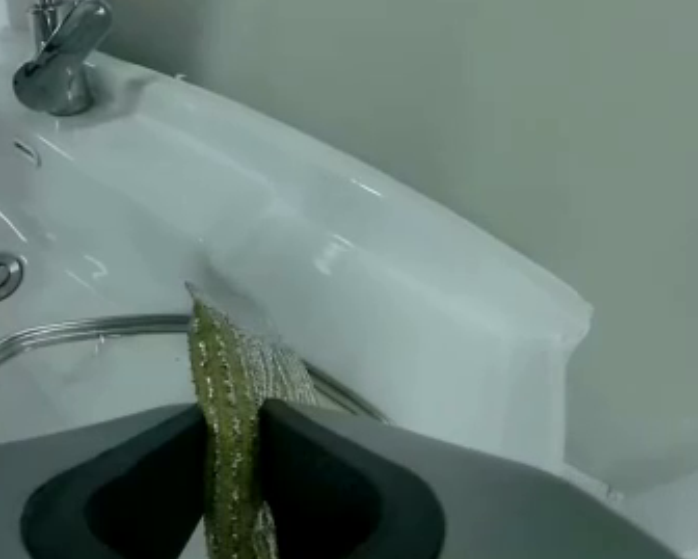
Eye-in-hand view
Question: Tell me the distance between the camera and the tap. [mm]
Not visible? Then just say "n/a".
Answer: 137

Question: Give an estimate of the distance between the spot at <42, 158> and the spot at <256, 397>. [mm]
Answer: 299

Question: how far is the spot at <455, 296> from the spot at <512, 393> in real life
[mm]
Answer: 87

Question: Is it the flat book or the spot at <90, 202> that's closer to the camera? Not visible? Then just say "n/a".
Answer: n/a

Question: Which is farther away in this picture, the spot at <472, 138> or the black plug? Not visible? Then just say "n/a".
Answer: n/a

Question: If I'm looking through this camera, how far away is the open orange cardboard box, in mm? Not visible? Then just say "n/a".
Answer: n/a

